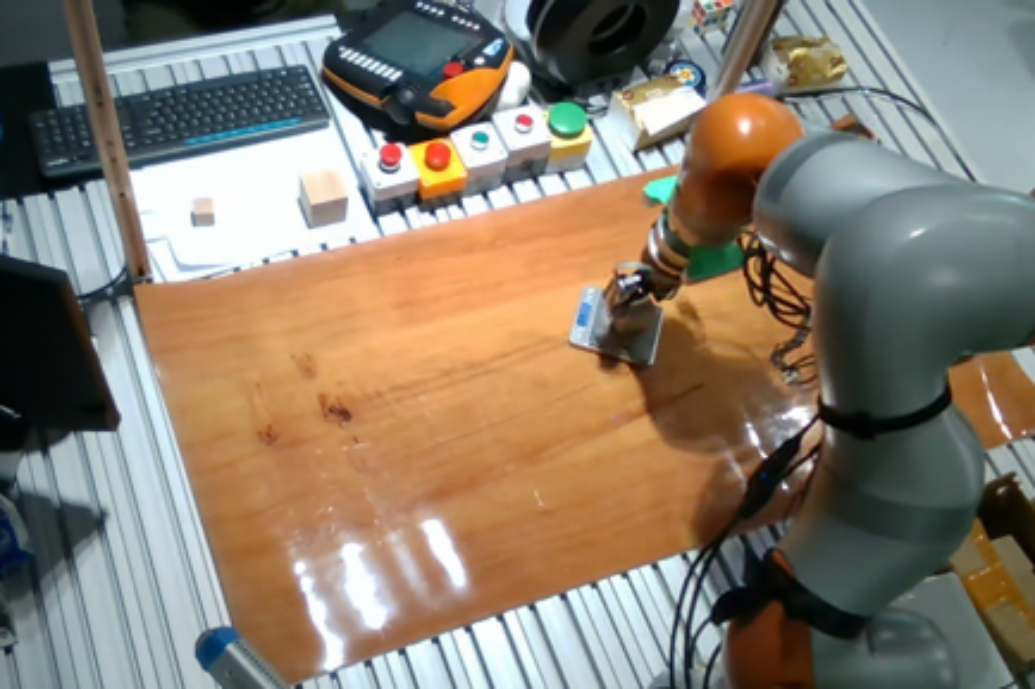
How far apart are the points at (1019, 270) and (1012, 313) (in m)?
0.033
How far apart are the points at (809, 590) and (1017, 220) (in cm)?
34.2
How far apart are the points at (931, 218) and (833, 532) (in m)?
0.275
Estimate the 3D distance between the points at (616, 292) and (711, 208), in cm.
26.3
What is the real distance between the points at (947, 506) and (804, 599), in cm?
14.2
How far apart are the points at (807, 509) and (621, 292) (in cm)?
54.9
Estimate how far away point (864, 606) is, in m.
0.927
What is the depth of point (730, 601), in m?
1.019
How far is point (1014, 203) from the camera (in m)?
0.823
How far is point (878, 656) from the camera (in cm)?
96.1
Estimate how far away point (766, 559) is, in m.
0.995
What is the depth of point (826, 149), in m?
1.004
